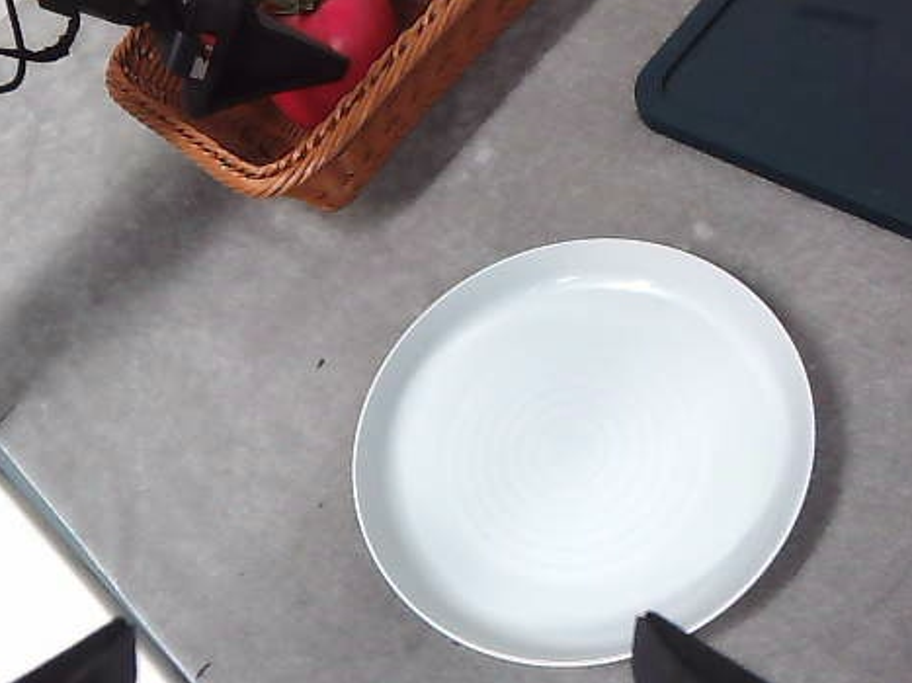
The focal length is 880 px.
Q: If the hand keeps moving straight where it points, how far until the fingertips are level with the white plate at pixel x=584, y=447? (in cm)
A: Roughly 23.4 cm.
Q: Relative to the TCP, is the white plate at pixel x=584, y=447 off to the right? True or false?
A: true
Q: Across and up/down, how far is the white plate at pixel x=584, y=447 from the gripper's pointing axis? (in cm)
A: Right: 8.3 cm, down: 6.6 cm.
